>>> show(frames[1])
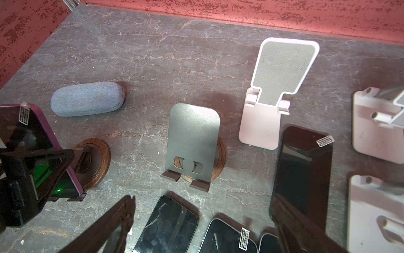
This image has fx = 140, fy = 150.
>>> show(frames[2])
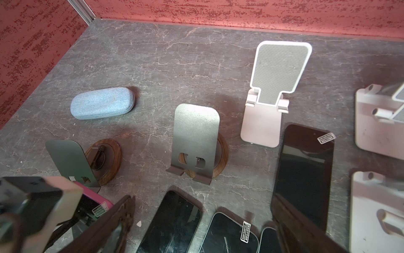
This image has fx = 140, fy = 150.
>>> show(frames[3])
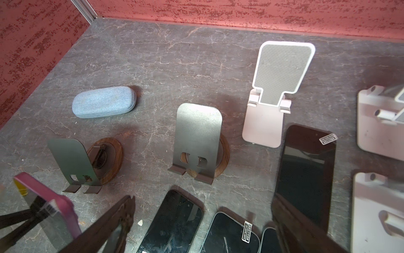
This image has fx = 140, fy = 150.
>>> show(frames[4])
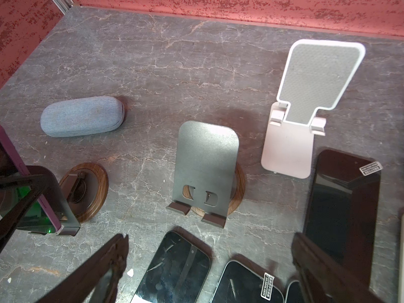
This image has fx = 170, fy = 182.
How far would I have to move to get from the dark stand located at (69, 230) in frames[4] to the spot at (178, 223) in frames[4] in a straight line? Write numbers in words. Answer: fifteen centimetres
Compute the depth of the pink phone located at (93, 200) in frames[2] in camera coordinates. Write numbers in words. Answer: sixteen centimetres
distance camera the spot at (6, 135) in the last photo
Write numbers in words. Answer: sixteen centimetres
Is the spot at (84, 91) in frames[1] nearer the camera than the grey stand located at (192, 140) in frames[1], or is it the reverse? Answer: the grey stand located at (192, 140) in frames[1]
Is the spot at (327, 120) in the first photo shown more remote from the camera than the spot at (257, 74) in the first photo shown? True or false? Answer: true
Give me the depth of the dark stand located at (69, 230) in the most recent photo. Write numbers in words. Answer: twenty-four centimetres
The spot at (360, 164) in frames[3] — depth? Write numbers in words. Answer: twenty-two centimetres
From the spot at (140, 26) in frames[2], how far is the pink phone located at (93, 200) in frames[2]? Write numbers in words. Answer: fifty centimetres
